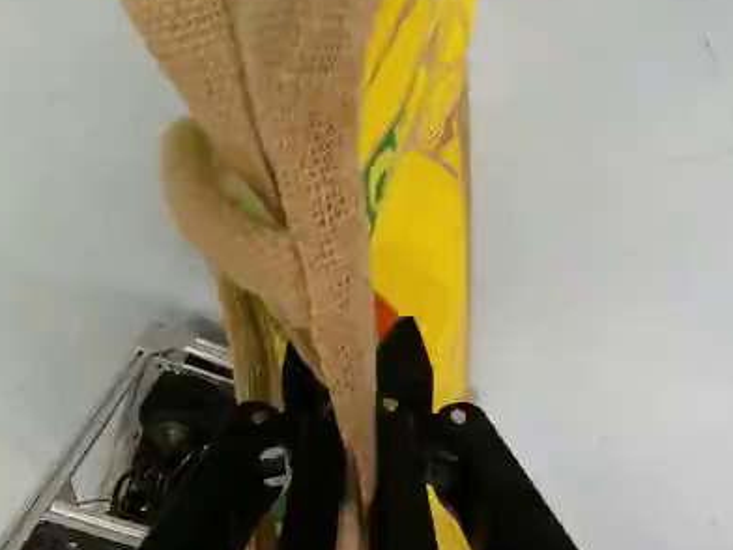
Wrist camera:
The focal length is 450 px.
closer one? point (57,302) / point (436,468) point (436,468)
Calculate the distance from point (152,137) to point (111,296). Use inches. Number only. 10.3
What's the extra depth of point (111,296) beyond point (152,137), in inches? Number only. 4.9
